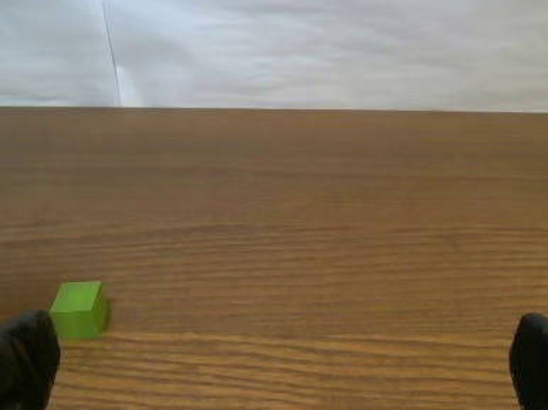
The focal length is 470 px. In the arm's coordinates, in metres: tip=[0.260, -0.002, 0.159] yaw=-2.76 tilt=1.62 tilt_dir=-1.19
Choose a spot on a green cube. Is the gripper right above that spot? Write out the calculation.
Green cube: pixel (78, 309)
Spot straight below the gripper: below the picture
Error right in the picture ≈ -0.140 m
Error up in the picture ≈ 0.134 m
Picture right, in the arm's axes = (cos(yaw), sin(yaw)) = (cos(-2.76), sin(-2.76)) = (-0.928, -0.372)
Picture up, in the arm's axes = (-sin(yaw), cos(yaw)) = (0.372, -0.928)
Move = error right × picture right + error up × picture up = -0.140 × (-0.928, -0.372) + 0.134 × (0.372, -0.928) = (0.180, -0.072) m
Goal = tip + move = (0.260, -0.002) + (0.180, -0.072) = (0.440, -0.074) m
Distance to move = √(0.180² + (-0.072)²) = 0.194 m
Lined up (within 0.02 m)? 0.194 ≥ 0.02, so no
